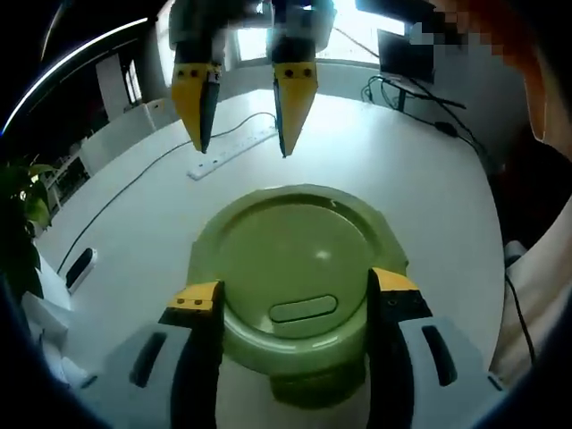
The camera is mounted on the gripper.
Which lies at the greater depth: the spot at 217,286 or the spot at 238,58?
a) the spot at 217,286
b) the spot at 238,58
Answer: b)
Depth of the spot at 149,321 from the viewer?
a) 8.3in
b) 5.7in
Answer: b)
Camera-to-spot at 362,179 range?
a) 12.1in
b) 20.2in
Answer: a)
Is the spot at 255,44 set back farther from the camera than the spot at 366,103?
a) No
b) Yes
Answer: b)
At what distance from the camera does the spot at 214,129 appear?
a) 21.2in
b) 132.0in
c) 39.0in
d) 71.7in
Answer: a)
